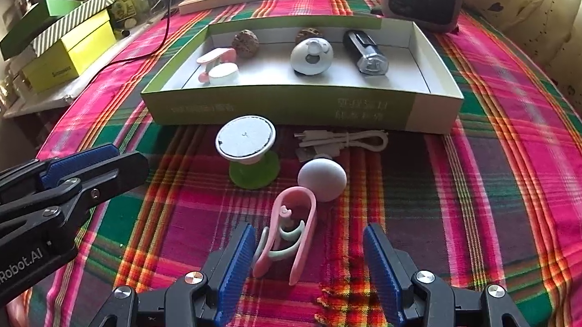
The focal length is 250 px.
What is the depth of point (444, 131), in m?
0.17
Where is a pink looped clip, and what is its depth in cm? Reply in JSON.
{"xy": [286, 238], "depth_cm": 12.0}
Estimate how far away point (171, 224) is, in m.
0.14
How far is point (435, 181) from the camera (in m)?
0.15
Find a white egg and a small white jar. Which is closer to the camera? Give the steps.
White egg: at (322, 178), depth ≈ 13.1 cm
Small white jar: at (223, 74), depth ≈ 19.8 cm
Compare the depths: 13.1 < 19.8
Closer: white egg
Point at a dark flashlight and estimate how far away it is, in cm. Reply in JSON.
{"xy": [366, 54], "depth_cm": 20.5}
